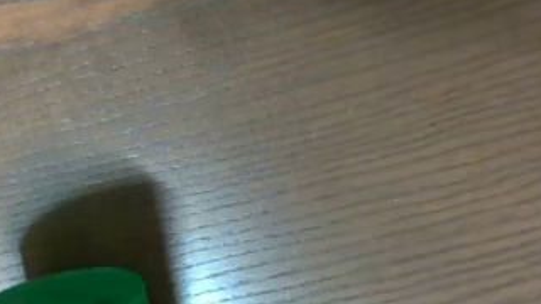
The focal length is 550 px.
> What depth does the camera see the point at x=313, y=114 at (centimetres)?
21.1 cm
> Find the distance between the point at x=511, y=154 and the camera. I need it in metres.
0.219 m
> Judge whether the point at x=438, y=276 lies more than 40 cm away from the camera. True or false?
false
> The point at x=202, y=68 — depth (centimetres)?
20.5 cm
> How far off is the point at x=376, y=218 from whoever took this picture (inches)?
8.6 in
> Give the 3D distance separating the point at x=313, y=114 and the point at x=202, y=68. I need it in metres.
0.045 m
